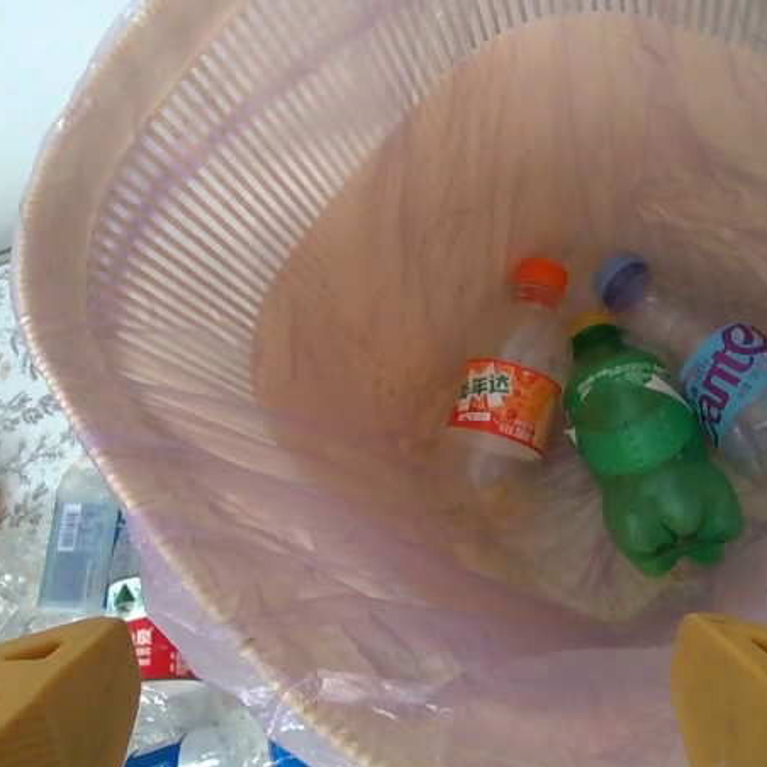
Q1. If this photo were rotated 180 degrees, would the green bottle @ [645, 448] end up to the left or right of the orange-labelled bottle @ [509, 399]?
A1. Left

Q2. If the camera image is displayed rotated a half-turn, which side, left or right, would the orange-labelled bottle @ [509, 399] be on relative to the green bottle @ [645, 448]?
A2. Right

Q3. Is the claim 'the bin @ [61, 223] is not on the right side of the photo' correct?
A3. Yes

